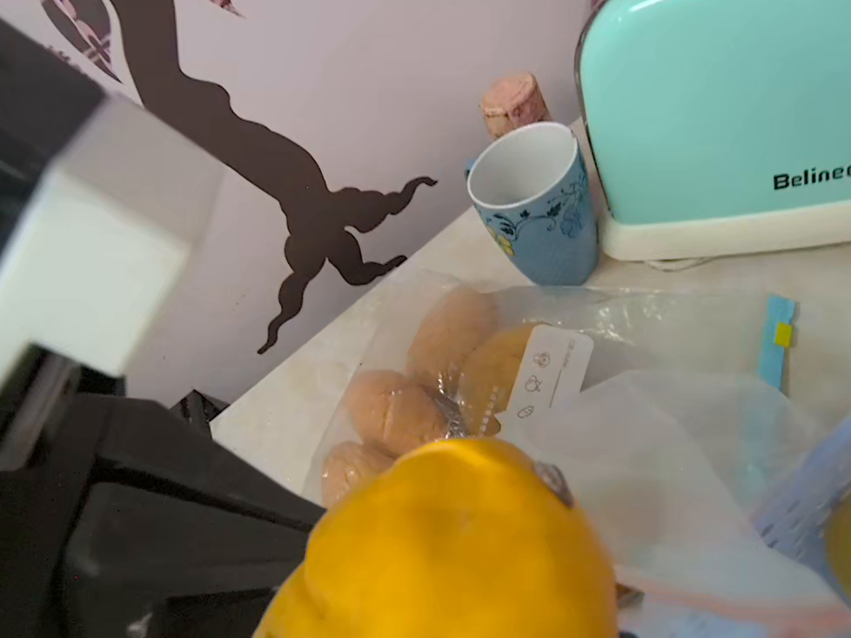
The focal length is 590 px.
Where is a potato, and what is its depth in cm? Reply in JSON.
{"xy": [458, 326], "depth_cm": 41.6}
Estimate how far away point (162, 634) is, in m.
0.147
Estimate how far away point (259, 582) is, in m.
0.140
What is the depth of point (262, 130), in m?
0.517
